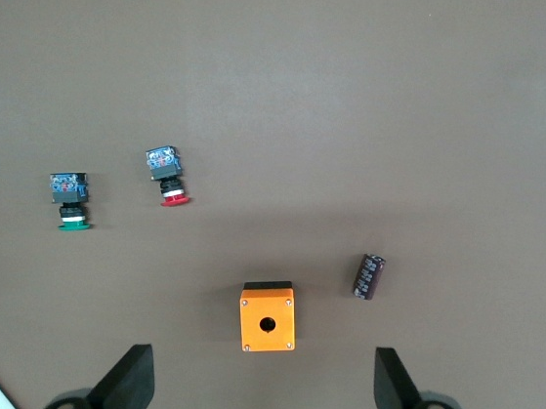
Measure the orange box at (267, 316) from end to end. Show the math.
Physical size ≈ 9.5 cm
Opposite edges: (267, 282), (267, 350)
Size in the image = 350 − 282 = 68 px
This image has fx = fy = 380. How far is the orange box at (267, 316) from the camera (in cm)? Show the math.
Distance = focal length × physical size ÷ size in the image = 380 × 9.5 ÷ 68 = 53.1 cm
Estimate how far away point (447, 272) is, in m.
0.57
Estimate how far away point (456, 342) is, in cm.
59.6
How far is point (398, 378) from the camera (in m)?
0.12
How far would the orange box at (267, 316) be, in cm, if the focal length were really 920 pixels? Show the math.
Distance = focal length × physical size ÷ size in the image = 920 × 9.5 ÷ 68 = 128.5 cm
